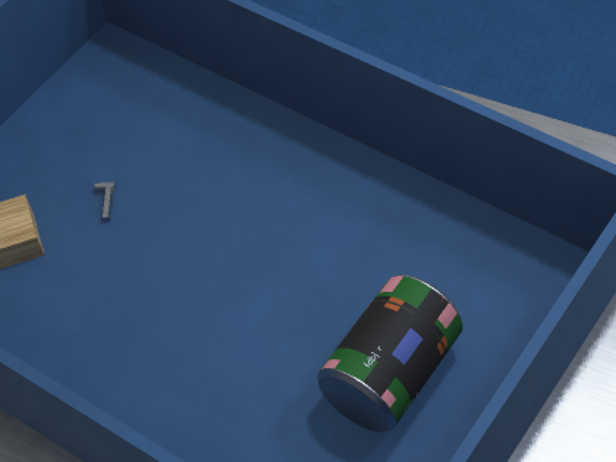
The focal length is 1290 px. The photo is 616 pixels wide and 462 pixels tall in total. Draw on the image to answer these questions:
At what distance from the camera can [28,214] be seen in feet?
3.801

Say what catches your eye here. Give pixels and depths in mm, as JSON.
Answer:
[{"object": "can", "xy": [390, 352], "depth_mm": 992}]

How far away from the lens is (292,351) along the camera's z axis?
108.4 cm

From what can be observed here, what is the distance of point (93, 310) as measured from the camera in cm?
112.7

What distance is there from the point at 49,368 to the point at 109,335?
0.057 metres

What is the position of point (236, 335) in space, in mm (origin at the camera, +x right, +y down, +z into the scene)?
(-60, 89, 1099)

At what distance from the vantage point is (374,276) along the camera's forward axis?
1.121m

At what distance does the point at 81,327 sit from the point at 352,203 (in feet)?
0.868

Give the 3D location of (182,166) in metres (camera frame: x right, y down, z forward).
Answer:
(-0.117, -0.060, 1.212)

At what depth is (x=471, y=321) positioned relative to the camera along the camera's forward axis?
1.085m

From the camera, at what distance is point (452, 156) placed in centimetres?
113.5

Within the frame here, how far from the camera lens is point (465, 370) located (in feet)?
3.473

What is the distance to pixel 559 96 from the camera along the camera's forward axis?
7.638 ft
